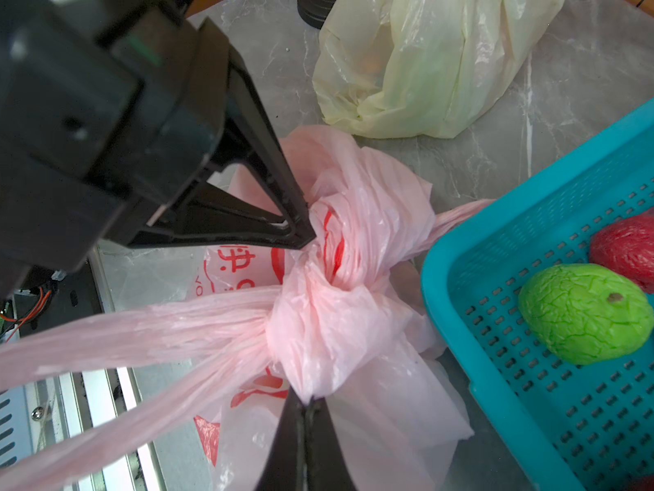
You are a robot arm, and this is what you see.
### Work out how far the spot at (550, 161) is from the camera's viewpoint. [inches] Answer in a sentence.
The distance between the lens and the spot at (550, 161) is 12.0 inches.

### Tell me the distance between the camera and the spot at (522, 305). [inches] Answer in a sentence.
The distance between the camera and the spot at (522, 305) comes out to 9.3 inches.

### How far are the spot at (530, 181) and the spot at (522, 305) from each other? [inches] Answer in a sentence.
The 3D distance between the spot at (530, 181) and the spot at (522, 305) comes to 3.9 inches.

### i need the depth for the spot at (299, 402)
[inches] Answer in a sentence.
Along the camera's viewing axis, the spot at (299, 402) is 3.3 inches out.

